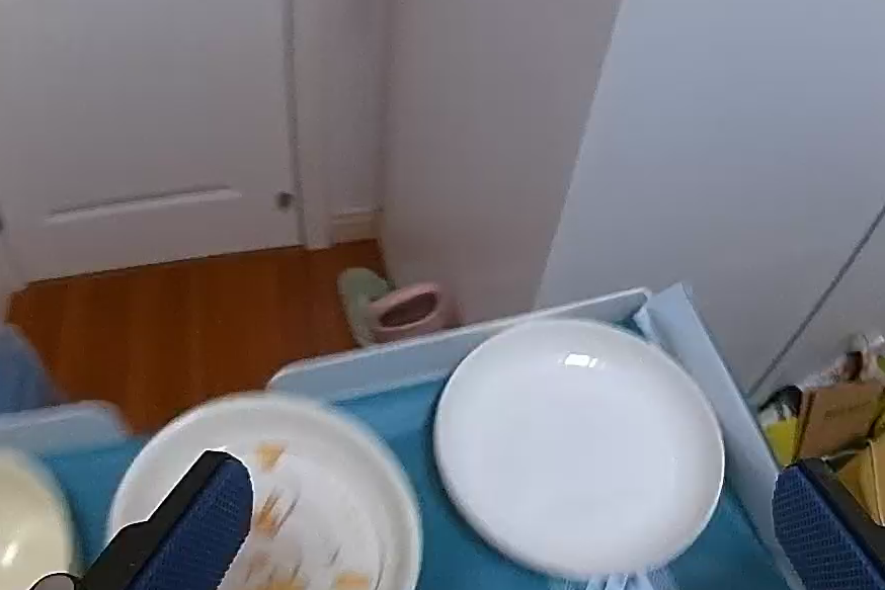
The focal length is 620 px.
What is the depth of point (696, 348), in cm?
41.9
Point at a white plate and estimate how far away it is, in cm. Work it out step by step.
Position in the image: (579, 448)
Edges: (475, 347), (682, 553)
Size in the image = √((682 − 475)² + (553 − 347)²) = 292 px
True size ≈ 19.0 cm
Depth = focal length × true size ÷ size in the image = 620 × 19.0 ÷ 292 = 40.3 cm
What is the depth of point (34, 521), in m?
0.282
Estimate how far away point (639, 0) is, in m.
0.375
